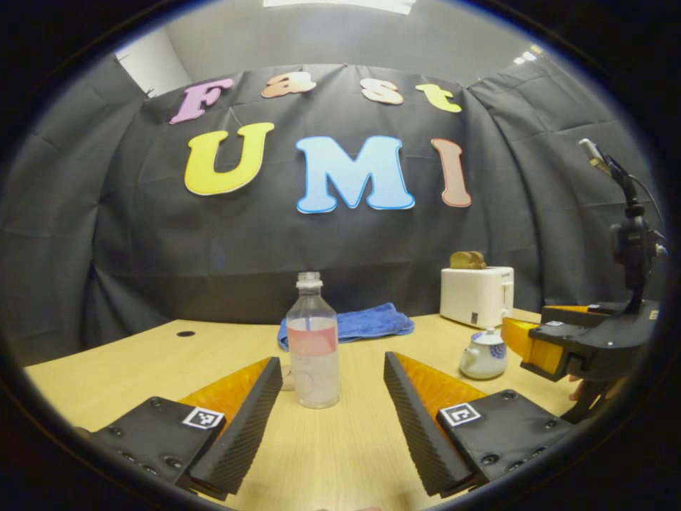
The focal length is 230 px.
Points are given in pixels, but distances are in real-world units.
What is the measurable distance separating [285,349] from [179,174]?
2.592 feet

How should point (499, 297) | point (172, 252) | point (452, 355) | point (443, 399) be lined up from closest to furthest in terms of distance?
point (443, 399), point (452, 355), point (499, 297), point (172, 252)

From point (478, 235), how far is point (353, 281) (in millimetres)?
504

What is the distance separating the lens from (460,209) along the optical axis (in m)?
0.725

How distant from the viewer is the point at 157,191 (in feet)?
2.089

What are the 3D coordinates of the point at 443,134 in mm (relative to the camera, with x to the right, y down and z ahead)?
(433, -567, 744)

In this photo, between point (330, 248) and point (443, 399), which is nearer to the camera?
point (443, 399)

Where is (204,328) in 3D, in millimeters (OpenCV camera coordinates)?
(-433, 265, 598)

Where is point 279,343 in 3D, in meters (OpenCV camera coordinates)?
(-0.140, 0.235, 0.480)

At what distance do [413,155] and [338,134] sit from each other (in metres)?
0.283

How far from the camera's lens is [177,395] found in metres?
0.216

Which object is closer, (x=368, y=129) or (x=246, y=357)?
(x=246, y=357)

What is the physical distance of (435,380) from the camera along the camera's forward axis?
10.0 centimetres

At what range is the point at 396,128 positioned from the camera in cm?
72.6

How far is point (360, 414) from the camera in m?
0.224

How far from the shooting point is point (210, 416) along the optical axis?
0.057 metres

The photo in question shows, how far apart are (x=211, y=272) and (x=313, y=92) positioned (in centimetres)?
90.4

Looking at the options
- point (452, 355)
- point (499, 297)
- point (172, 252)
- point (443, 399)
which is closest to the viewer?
point (443, 399)

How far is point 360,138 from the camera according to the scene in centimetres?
71.1

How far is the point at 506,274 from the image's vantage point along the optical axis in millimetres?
456

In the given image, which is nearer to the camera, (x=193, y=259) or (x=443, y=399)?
(x=443, y=399)

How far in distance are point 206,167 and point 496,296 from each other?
1013 mm

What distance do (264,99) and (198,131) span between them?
12.56 inches
